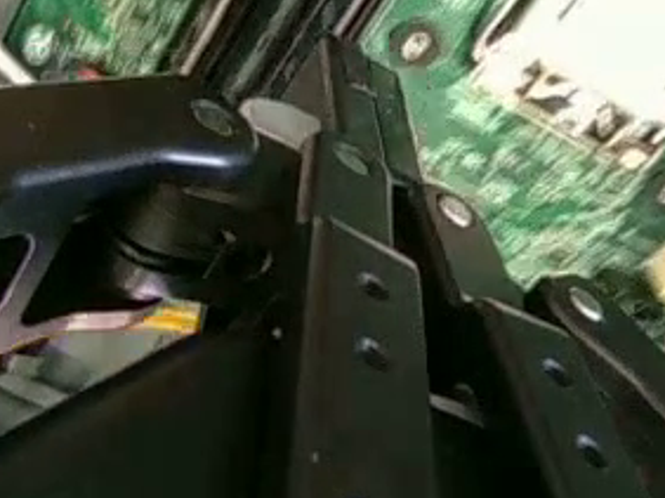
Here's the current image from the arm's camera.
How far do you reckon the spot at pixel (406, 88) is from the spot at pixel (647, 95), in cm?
5.4 cm.
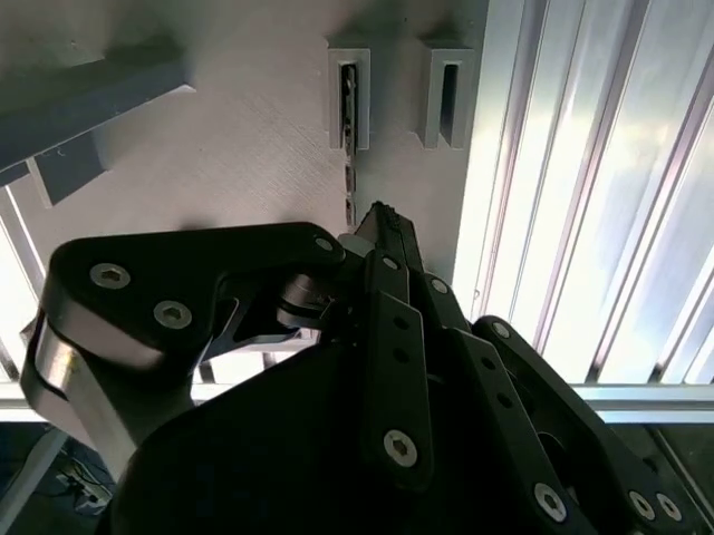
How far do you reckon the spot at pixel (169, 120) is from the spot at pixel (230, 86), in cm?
3.1 cm.
